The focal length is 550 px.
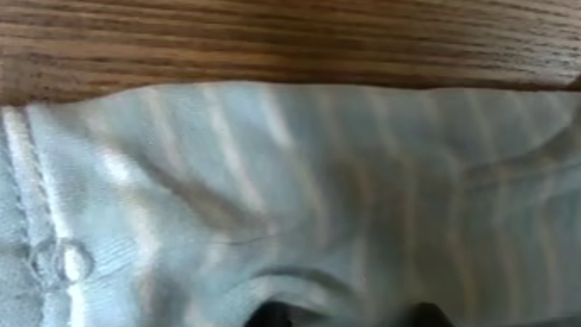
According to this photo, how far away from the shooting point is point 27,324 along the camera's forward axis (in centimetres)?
9.9

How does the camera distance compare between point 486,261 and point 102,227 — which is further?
point 486,261

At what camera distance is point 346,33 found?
10.8 centimetres

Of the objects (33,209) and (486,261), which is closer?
(33,209)

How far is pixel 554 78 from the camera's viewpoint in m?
0.123

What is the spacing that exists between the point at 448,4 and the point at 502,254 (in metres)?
0.058

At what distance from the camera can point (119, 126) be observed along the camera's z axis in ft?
0.329

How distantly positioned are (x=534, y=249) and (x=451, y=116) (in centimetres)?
4.0

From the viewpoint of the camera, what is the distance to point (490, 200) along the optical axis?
0.120 m

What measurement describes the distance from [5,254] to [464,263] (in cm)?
8.9

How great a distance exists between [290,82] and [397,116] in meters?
0.023

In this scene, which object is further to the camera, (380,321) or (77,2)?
(380,321)

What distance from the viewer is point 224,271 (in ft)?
0.351

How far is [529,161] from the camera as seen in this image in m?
0.122

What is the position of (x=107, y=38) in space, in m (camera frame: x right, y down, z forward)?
(-0.031, -0.022, 0.098)

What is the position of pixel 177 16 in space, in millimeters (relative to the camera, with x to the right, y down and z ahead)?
(-20, -26, 100)

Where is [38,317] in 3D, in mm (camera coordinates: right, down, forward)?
(-42, 26, 99)

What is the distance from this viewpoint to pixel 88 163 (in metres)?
0.098

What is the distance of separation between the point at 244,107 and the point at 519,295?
78mm

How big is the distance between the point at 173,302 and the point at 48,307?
2.0 cm

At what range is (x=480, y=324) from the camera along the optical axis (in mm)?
125
